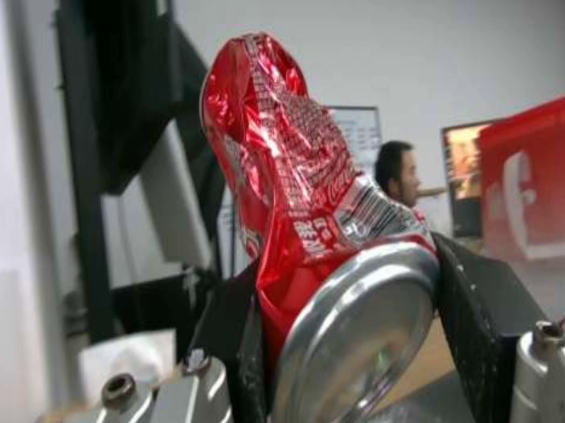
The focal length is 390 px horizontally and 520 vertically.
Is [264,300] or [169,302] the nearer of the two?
[264,300]

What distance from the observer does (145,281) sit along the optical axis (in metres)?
2.529

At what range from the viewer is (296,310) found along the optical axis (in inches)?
3.77

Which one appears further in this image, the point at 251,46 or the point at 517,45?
the point at 517,45

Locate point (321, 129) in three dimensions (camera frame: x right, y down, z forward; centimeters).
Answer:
(1.3, -1.9, 12.4)

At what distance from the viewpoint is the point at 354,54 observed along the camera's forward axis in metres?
3.255

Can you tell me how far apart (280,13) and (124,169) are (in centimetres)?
221.9

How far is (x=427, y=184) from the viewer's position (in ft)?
11.307

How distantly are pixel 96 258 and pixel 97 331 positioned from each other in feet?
0.332

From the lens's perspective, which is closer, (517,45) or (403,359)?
(403,359)

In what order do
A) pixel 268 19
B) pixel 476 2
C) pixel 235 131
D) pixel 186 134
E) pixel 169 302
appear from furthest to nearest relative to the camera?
pixel 476 2, pixel 268 19, pixel 169 302, pixel 186 134, pixel 235 131

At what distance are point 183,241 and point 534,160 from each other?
3.464 feet

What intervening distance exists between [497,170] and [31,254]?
0.681m

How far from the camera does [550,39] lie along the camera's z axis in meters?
4.627

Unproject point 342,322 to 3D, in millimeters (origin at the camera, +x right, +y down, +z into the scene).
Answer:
(15, 20, 93)

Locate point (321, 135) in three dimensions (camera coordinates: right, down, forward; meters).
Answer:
(0.012, -0.018, 0.123)

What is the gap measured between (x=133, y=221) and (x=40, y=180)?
188.0 centimetres

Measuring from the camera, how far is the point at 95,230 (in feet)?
2.484

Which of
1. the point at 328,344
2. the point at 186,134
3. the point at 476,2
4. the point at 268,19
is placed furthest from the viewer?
the point at 476,2

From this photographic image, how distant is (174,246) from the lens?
1391 mm

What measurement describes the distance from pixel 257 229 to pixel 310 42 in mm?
3128

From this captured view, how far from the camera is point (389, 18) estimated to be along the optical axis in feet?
11.372

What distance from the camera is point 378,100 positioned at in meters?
3.335
